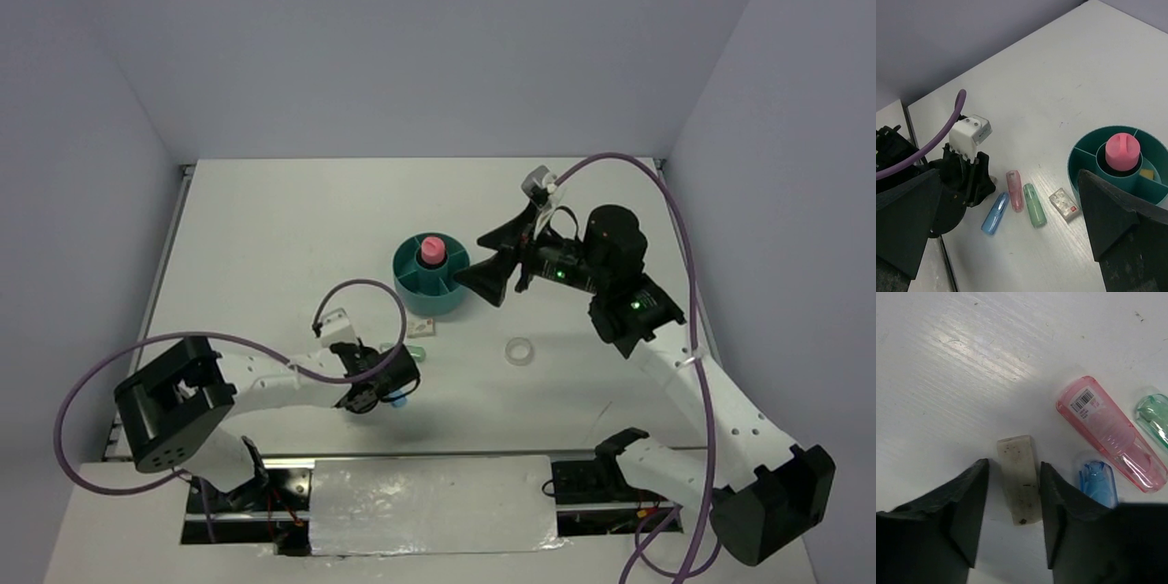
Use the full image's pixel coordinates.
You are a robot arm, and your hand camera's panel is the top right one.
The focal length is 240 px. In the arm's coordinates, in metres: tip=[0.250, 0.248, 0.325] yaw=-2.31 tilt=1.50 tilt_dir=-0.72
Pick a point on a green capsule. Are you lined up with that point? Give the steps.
Green capsule: at (1033, 205)
Spot straight below the gripper: (1066, 261)
Gap right in the picture ≈ -0.049 m
Gap up in the picture ≈ 0.094 m
Picture right, in the arm's axes = (cos(yaw), sin(yaw)) = (cos(-2.31), sin(-2.31)) = (-0.674, -0.739)
Picture up, in the arm's axes = (-sin(yaw), cos(yaw)) = (0.739, -0.674)
Move = gap right × picture right + gap up × picture up = -0.049 × (-0.674, -0.739) + 0.094 × (0.739, -0.674) = (0.102, -0.027) m
Goal = tip + move = (0.250, 0.248) + (0.102, -0.027) = (0.352, 0.221) m
Length of the move = √(0.102² + (-0.027)²) = 0.106 m
Lined up (within 0.02 m)? 0.106 ≥ 0.02, so no
